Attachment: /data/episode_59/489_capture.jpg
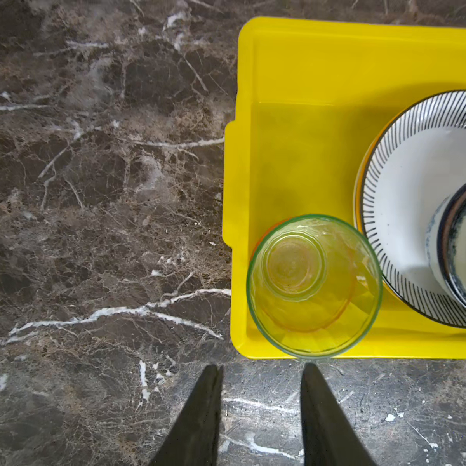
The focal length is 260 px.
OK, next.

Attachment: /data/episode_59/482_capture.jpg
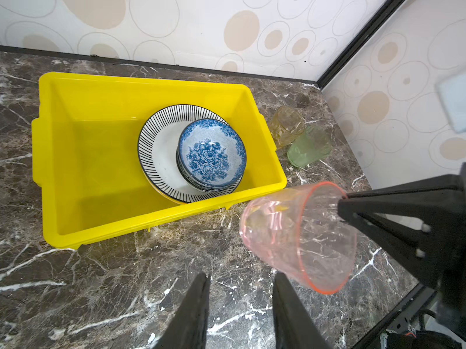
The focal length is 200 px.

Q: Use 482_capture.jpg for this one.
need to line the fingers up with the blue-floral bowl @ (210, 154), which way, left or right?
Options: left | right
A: left
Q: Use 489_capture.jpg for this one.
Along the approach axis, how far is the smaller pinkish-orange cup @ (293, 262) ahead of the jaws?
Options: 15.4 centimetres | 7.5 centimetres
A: 15.4 centimetres
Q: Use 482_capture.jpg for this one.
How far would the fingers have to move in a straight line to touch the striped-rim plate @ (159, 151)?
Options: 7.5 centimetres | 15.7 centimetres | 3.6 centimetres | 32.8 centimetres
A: 32.8 centimetres
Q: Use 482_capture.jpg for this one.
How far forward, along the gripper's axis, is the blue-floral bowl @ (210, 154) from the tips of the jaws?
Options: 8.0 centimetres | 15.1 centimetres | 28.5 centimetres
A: 28.5 centimetres
